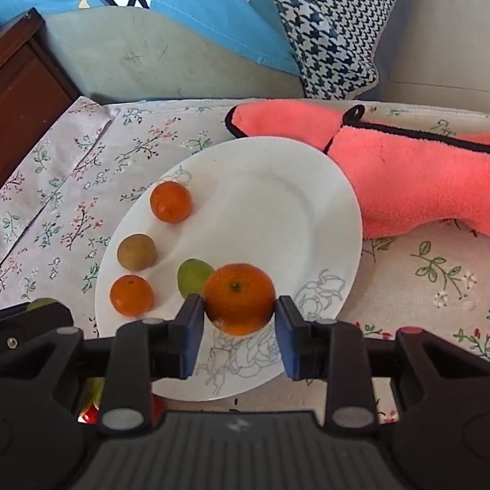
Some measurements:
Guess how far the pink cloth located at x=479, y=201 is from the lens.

Roughly 18.6 cm.

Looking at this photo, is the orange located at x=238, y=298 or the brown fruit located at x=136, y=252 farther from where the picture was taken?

The brown fruit.

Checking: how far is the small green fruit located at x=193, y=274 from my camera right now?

Roughly 24.4 cm.

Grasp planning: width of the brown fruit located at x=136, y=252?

Roughly 3.2 cm.

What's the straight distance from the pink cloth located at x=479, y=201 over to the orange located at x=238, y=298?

Roughly 14.6 cm.

